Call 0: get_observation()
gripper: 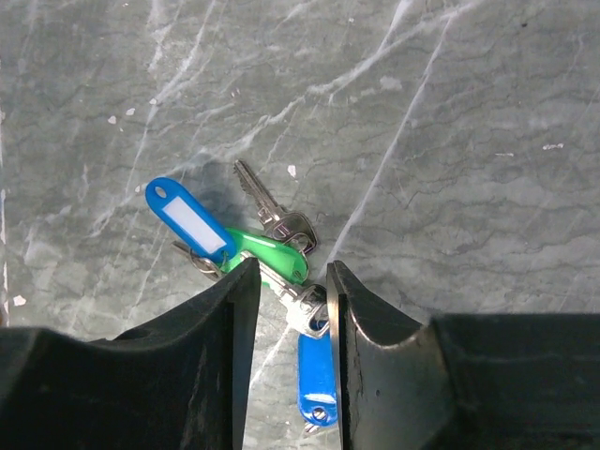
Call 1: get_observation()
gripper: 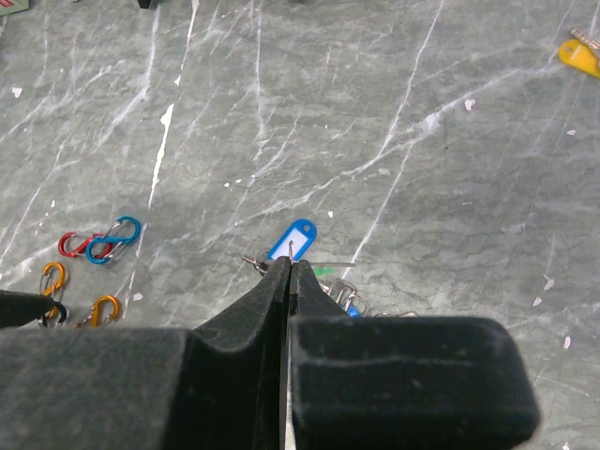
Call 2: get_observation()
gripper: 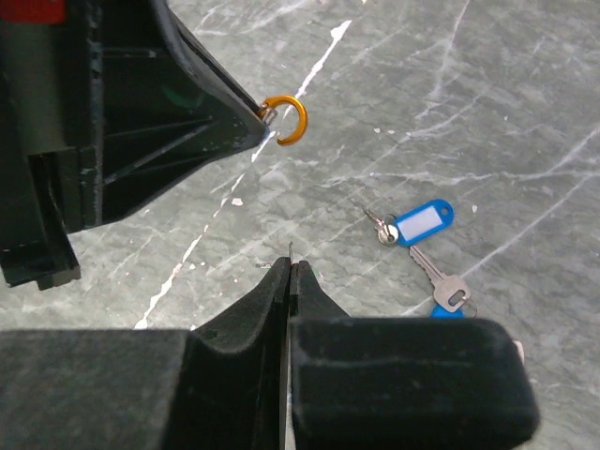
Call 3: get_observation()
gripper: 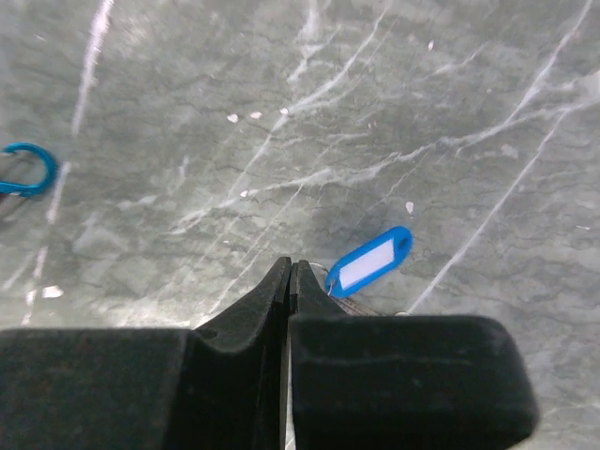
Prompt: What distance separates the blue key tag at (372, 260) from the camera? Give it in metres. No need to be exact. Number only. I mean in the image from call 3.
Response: 0.17

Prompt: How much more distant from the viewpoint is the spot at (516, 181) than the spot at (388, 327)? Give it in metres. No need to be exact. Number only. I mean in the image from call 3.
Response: 0.14

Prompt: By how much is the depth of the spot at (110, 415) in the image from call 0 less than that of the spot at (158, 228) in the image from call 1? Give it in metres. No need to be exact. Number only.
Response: 0.28

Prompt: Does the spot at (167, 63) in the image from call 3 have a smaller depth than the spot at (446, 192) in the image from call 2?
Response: Yes.

